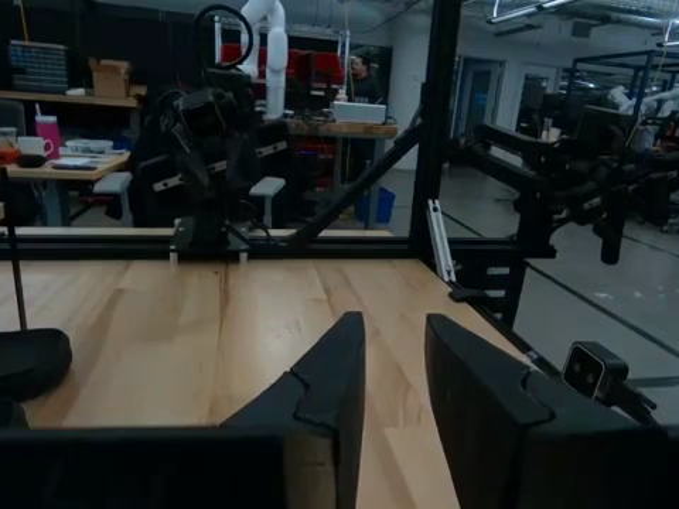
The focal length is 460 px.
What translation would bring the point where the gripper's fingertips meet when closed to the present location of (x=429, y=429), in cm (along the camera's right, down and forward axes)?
(6.2, 12.7, 27.2)

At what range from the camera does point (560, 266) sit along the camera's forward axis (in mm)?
3696

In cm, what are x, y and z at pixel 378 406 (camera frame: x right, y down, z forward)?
(3.5, 13.6, 40.7)

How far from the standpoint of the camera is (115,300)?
0.586 meters

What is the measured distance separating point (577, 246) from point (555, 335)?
214.0 cm

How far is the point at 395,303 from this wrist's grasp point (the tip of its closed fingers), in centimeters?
52.5

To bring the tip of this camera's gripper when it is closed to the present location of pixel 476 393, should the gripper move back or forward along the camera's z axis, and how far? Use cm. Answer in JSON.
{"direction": "back", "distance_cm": 3.7}

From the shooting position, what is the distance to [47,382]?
399 millimetres

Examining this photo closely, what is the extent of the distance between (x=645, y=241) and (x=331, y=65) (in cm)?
363.5

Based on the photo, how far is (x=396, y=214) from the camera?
379.0 centimetres

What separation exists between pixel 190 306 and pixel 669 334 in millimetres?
2964

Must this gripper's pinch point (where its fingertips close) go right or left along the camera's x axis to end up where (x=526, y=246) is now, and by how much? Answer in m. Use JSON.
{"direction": "right", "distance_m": 0.341}

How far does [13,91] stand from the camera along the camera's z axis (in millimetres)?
3628

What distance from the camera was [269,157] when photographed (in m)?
0.588

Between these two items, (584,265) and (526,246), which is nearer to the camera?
(526,246)

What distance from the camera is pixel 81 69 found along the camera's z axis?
3819mm

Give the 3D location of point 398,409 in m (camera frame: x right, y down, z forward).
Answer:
(0.053, 0.138, 0.406)

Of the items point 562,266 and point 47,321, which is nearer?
point 47,321

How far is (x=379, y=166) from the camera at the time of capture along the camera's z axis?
0.766 metres

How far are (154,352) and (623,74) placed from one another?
5924mm

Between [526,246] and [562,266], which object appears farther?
[562,266]

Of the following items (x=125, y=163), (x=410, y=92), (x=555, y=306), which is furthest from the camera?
(x=410, y=92)

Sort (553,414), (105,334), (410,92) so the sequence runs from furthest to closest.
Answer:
1. (410,92)
2. (105,334)
3. (553,414)

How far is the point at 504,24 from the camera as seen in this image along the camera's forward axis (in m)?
4.900

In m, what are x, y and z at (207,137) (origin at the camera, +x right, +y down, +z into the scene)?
(-0.164, -0.145, 0.574)

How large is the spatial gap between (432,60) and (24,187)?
207.1 centimetres

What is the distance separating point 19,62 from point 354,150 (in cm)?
272.4
